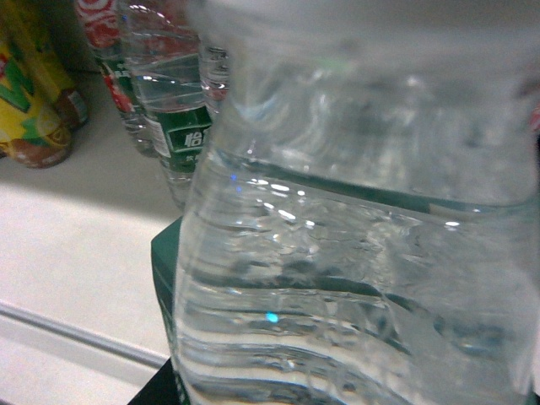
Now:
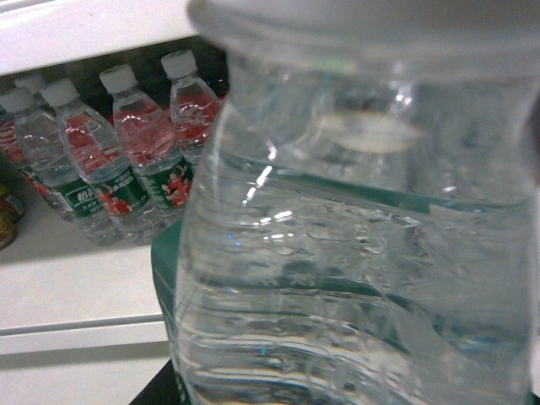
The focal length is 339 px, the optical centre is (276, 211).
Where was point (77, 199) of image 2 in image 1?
[182, 142]
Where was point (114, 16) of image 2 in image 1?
out of view
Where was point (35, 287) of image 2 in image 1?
[82, 250]
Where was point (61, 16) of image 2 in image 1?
out of view
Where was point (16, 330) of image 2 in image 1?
[42, 319]
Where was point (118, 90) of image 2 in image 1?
out of view
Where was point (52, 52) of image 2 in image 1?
out of view
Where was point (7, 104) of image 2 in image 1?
out of view
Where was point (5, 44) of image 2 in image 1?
out of view
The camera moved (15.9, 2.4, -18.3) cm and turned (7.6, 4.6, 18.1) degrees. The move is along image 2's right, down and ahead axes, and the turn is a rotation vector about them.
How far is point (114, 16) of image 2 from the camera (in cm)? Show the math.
Same point in image 1: out of view, so can't triangulate
Estimated depth ~ 17.6 cm
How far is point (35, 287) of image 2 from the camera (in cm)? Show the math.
Same point in image 1: (82, 250)
Lens distortion: small
Corrected for the turn = (82, 250) rotated by (-7.6, -4.6, -18.1) degrees = (68, 368)
Shift in y = 368 - 287 = 81 px
Pixels from centre = 368 - 211 = 157 px
Depth = (focal length * move down - pixels from centre * move ahead) / shift = (339 * 2.4 - 157 * (-18.3)) / 81 = (813.6 - (-2873.1)) / 81 = 3686.7 / 81 = 45.5 cm
